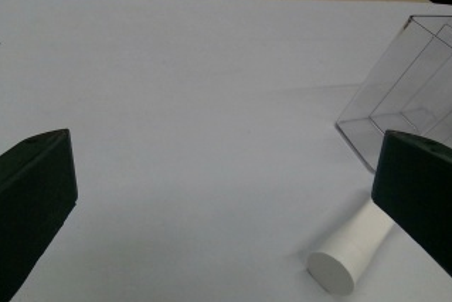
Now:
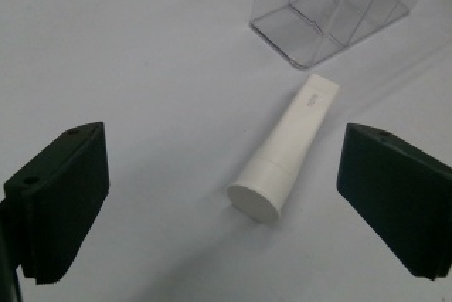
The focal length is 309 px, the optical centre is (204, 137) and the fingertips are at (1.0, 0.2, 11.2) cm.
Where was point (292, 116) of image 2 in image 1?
[371, 211]
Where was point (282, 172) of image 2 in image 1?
[360, 253]
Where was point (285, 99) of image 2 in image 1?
[360, 197]
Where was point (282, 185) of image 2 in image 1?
[359, 263]
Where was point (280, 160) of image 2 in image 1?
[359, 243]
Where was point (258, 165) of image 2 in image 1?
[341, 241]
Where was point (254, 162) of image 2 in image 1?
[336, 238]
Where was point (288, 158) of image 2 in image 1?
[365, 243]
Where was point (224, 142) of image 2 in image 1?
[305, 215]
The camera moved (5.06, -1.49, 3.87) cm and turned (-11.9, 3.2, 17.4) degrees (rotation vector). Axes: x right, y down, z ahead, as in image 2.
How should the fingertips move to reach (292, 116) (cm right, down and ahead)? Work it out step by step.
Same point in image 1: (371, 211)
Lens distortion: small
With the camera's turn undone = (371, 211) rotated by (11.9, -3.2, -17.4) degrees = (352, 97)
Disparity in x = 352 - 292 = 60 px
Pixels from centre = 352 - 204 = 148 px
Depth = (focal length * move right - pixels from centre * move ahead) / disparity = (309 * 5.06 - 148 * 3.87) / 60 = (1563.54 - 572.76) / 60 = 990.78 / 60 = 16.5 cm
Right of the camera = (x - centre x) * depth / focal length = (292 - 204) * 16.5 / 309 = 4.7 cm
Down from the camera = (y - centre y) * depth / focal length = (116 - 137) * 16.5 / 309 = -1.1 cm
From the fingertips = (right, down, depth) - fingertips = (4.7, -1.1, 16.5) - (1.0, 0.2, 11.2) = (3.7, -1.3, 5.3) cm
Between the fingers? no
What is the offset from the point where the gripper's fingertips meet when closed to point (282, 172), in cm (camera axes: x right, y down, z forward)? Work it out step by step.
Same point in image 1: (360, 253)
Lens distortion: small
With the camera's turn undone = (360, 253) rotated by (11.9, -3.2, -17.4) degrees = (350, 138)
Disparity in x = 350 - 282 = 68 px
Pixels from centre = 350 - 204 = 146 px
Depth = (focal length * move right - pixels from centre * move ahead) / disparity = (309 * 5.06 - 146 * 3.87) / 68 = (1563.54 - 565.02) / 68 = 998.52 / 68 = 14.7 cm
Right of the camera = (x - centre x) * depth / focal length = (282 - 204) * 14.7 / 309 = 3.7 cm
Down from the camera = (y - centre y) * depth / focal length = (172 - 137) * 14.7 / 309 = 1.7 cm
From the fingertips = (right, down, depth) - fingertips = (3.7, 1.7, 14.7) - (1.0, 0.2, 11.2) = (2.7, 1.5, 3.5) cm
Between the fingers? no
